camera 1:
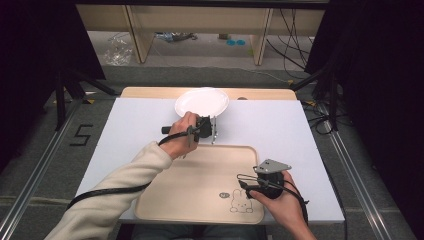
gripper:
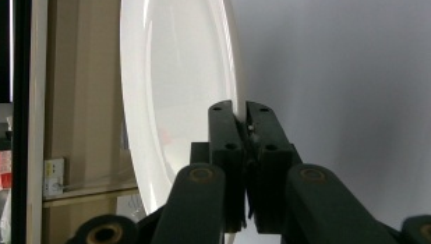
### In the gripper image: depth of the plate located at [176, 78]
21.6 cm.

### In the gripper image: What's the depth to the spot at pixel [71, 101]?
The depth is 134.1 cm.

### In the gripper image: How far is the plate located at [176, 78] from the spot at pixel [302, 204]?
It comes to 16.5 cm.

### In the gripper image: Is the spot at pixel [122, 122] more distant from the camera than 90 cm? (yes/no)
yes

